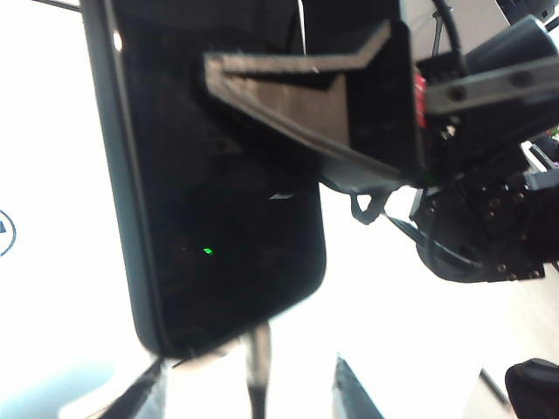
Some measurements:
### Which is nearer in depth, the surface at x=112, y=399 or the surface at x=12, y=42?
The surface at x=112, y=399, by the look of it.

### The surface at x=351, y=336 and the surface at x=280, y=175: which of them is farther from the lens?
The surface at x=351, y=336 is farther.

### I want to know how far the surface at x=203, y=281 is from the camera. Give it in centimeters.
10.1 centimeters or so.

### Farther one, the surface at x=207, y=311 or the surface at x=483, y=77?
The surface at x=483, y=77, it's more distant.

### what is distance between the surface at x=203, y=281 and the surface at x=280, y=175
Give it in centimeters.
My estimate is 4.5 centimeters.

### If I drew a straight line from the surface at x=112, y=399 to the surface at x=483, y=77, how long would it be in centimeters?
Approximately 23.0 centimeters.

